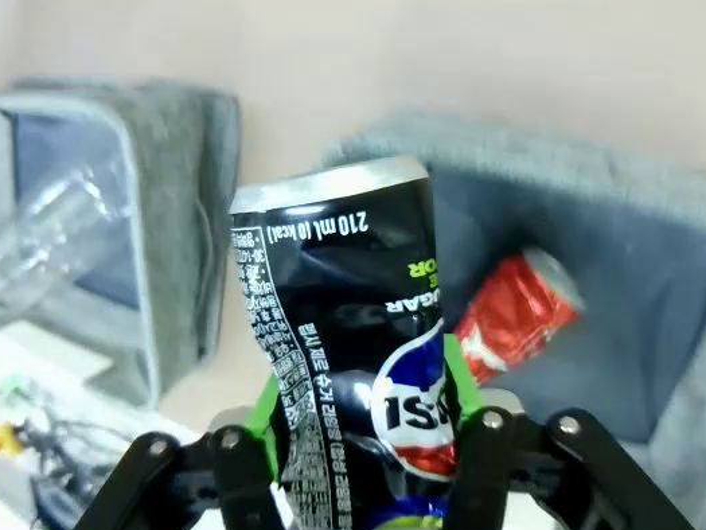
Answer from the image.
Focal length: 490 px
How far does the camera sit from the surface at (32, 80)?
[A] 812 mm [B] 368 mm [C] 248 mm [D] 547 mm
[B]
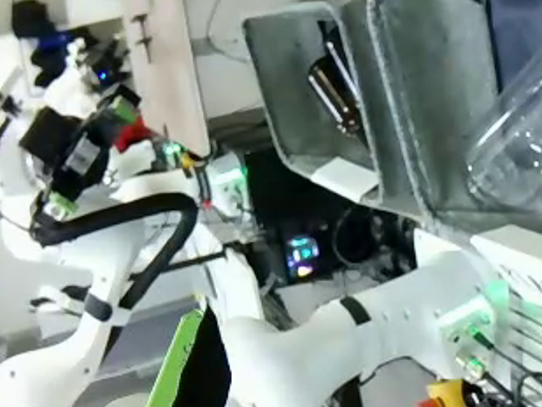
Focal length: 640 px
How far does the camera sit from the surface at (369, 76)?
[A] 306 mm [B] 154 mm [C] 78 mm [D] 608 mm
[D]
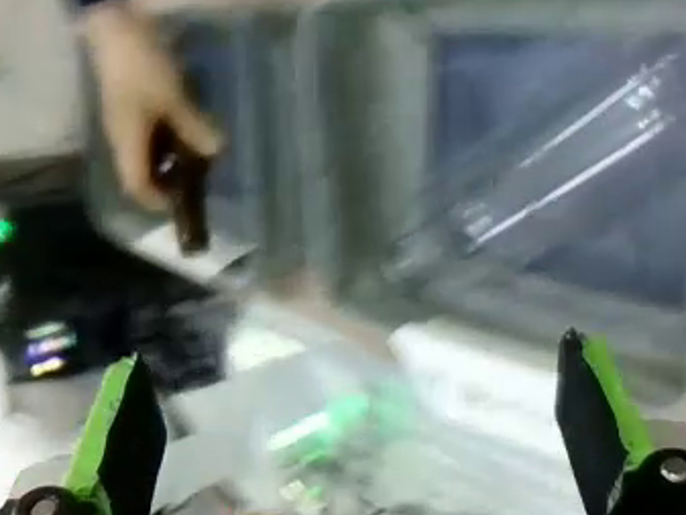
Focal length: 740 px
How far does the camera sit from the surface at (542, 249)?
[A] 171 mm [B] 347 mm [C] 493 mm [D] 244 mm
[C]
